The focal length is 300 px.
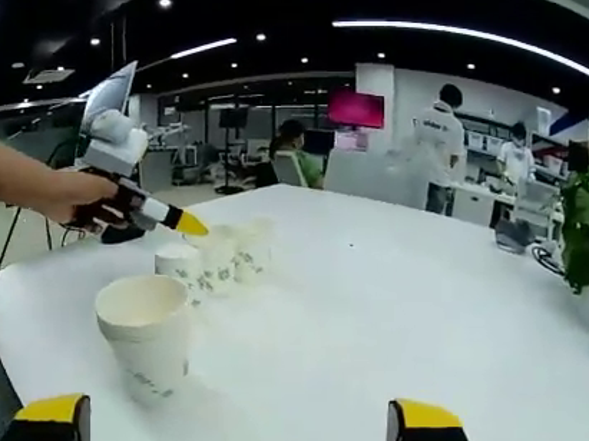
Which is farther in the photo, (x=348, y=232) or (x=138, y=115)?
(x=138, y=115)

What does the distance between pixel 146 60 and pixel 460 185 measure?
5128mm

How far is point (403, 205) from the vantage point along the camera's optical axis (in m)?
1.142

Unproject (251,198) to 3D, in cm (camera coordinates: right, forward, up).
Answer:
(-14.9, 105.1, 7.8)

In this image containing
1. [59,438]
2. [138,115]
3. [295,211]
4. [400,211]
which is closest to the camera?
[59,438]

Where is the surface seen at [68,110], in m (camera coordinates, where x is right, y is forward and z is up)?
(-4.167, 4.332, 2.312)

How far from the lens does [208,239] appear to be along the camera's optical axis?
37.1 cm

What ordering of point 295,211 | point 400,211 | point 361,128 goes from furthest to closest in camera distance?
point 361,128, point 400,211, point 295,211

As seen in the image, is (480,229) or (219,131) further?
(219,131)

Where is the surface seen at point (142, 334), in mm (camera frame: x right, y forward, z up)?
(-94, 162, -71)

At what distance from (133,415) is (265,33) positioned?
181.41 inches

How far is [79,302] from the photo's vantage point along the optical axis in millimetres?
329

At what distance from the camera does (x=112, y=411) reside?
180 millimetres

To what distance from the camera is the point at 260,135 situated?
5.326 meters

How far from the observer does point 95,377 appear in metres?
0.212

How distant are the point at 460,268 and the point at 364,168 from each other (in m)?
0.724

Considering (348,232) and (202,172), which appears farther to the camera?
(202,172)

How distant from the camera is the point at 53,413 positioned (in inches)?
2.31

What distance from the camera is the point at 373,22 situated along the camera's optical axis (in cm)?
304.7

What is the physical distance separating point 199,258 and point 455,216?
272.6 cm

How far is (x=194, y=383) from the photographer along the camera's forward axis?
235 mm

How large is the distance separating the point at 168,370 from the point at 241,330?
0.146 m

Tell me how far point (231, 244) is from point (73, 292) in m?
0.254
